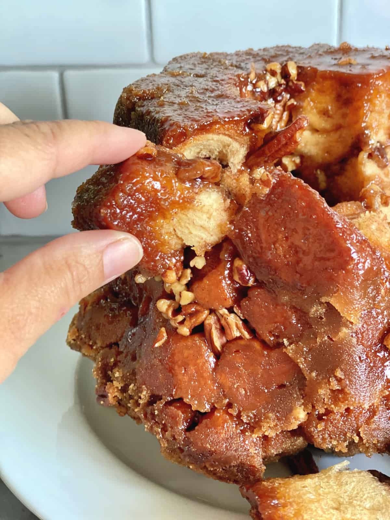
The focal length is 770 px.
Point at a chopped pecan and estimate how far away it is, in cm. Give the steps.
Location: (279, 144)
Edge pixels: (249, 168), (308, 121)
Apparent size = sqrt((308 - 249)^2 + (168 - 121)^2) = 75 px
Real size: about 2.9 cm
Distance = focal length * real size / apparent size = 770 * 2.9 / 75 = 29.8 cm
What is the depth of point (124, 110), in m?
0.334
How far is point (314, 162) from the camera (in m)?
0.332
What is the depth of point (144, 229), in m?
0.292
